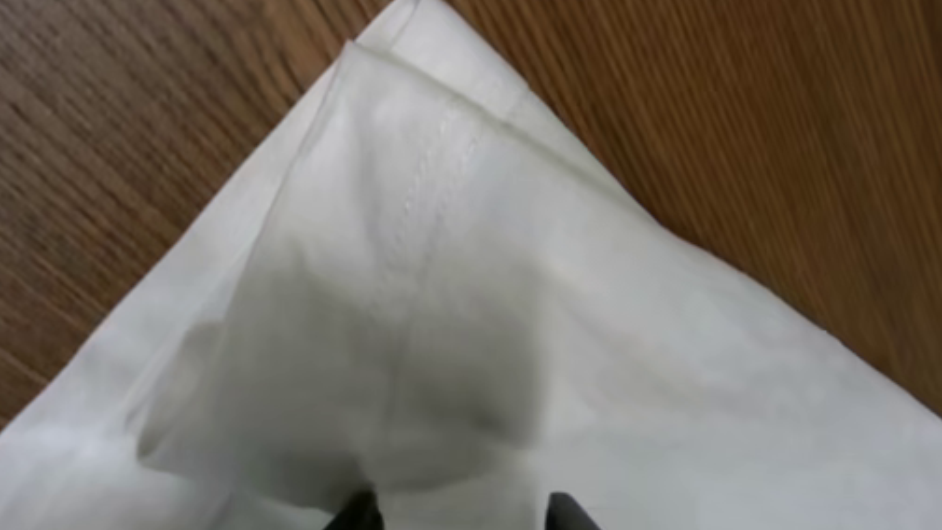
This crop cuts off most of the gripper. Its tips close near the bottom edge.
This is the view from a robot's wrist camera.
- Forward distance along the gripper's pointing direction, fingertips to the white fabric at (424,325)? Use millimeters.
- I'd say 30 mm.
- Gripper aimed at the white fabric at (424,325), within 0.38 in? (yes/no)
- No.
